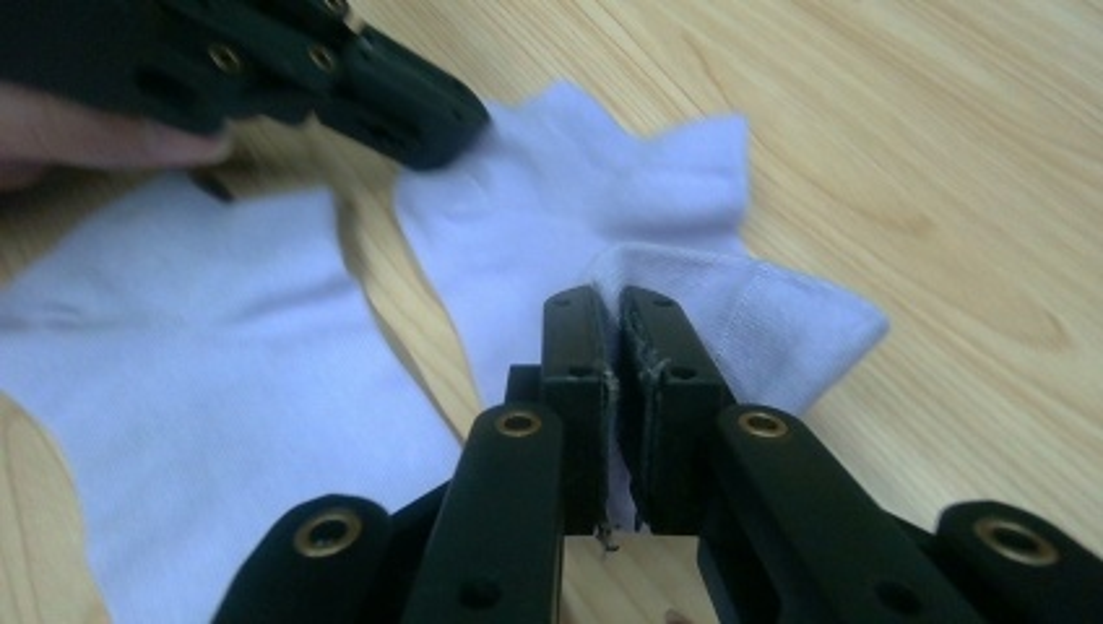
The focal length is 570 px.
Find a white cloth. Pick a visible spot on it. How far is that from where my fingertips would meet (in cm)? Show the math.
Where the fingertips would meet: pixel (595, 344), depth ~ 11.2 cm
White cloth: pixel (204, 370), depth ~ 14.6 cm
Ahead = object depth - fingertip depth = 14.6 - 11.2 = 3.4 cm
Right of the fingertips ~ -9.8 cm
Down from the fingertips ~ 0.9 cm
Total distance = sqrt(ahead**2 + right**2 + down**2) = sqrt(3.4**2 + (-9.8)**2 + 0.9**2) = 10.4 cm
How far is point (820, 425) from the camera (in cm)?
13.8
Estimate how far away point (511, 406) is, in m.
0.074
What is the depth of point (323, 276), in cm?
14.8
